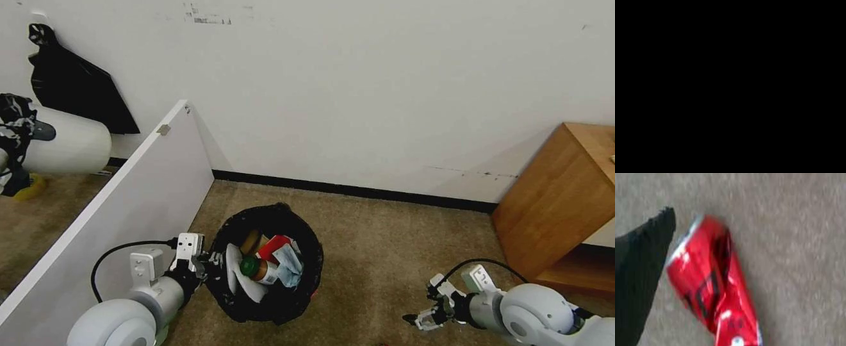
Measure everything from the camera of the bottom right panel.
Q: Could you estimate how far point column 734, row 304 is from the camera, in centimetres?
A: 25.5 cm
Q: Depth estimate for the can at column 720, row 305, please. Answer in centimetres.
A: 25.6 cm
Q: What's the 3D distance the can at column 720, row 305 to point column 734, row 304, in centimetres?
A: 1.2 cm
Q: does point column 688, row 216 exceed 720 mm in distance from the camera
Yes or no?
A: no
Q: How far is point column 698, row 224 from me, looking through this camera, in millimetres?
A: 251 mm
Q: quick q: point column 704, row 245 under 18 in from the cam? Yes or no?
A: yes
